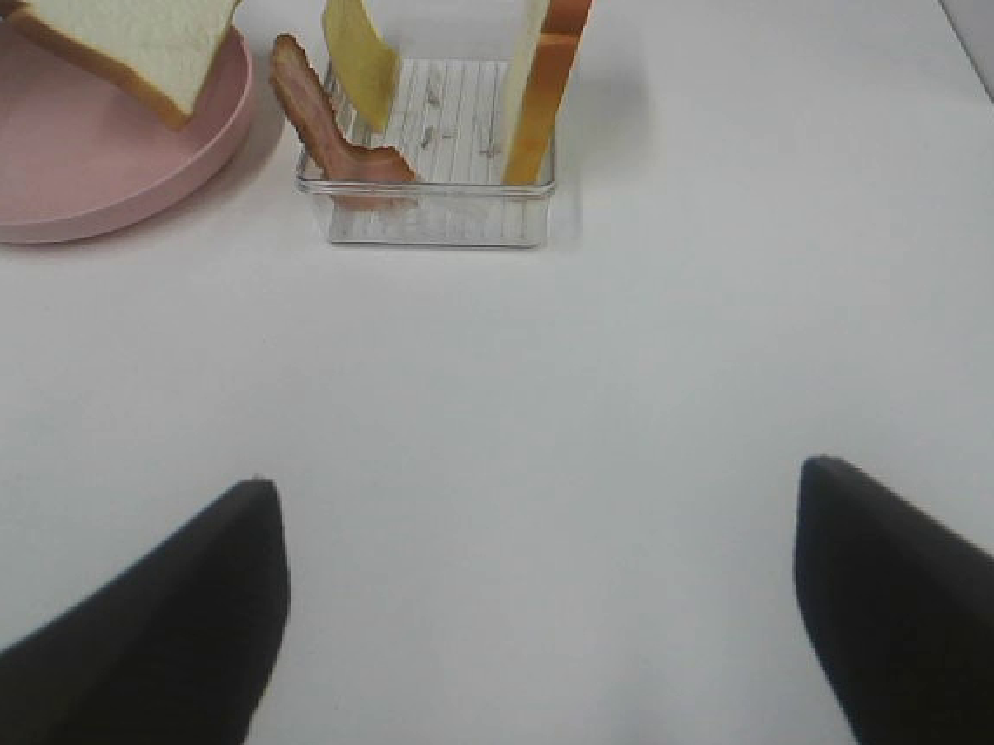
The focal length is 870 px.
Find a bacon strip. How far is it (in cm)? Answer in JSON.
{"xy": [343, 161], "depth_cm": 45.5}
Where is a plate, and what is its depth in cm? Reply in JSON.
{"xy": [72, 161], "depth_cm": 51.1}
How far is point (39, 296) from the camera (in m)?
0.451
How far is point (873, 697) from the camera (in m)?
0.100
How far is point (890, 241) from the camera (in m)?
0.478
